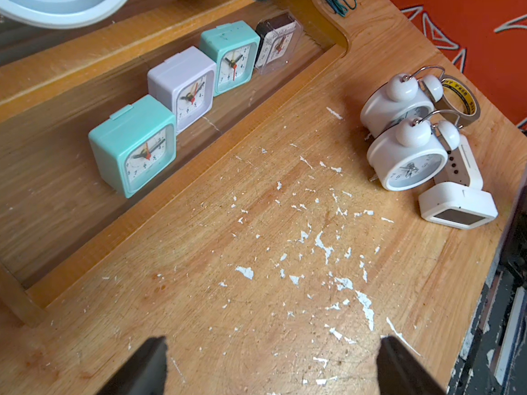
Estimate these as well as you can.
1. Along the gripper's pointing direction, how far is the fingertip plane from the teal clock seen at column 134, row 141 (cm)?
Looks like 15.4 cm.
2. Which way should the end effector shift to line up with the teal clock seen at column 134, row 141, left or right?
Left, no doubt.
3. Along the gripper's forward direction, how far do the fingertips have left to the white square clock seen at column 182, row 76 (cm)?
Close to 21.9 cm.
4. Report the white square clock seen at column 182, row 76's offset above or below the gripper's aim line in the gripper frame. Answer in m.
Go 0.040 m up.
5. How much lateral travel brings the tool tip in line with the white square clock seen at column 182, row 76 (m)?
Roughly 0.076 m to the left.
